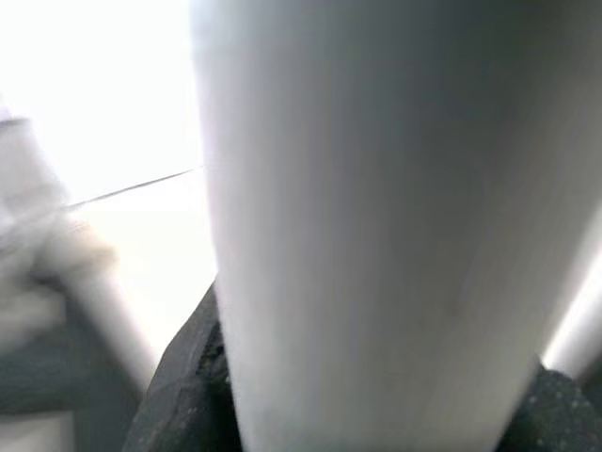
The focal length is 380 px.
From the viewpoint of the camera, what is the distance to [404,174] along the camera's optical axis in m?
0.050

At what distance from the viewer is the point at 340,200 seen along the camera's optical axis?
0.177 feet

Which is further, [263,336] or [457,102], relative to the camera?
[263,336]

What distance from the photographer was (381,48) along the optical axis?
4.5 cm

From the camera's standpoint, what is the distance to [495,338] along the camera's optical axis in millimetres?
62

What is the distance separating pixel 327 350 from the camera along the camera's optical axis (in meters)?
0.063

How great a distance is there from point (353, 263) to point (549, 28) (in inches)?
1.49

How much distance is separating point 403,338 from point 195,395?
35 mm

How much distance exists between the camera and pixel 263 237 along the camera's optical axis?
60 mm

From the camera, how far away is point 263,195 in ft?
0.191

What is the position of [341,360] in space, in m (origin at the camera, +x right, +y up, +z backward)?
(0.007, -0.023, -0.064)

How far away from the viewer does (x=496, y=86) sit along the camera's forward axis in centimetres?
4.6

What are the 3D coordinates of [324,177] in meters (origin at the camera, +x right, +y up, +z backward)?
(0.003, 0.006, -0.053)

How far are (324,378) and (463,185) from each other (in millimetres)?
39

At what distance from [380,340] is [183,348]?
0.034 m

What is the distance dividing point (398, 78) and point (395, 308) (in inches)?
1.30

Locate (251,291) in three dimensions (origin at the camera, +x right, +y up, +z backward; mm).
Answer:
(-9, -12, -65)

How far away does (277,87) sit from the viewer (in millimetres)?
50
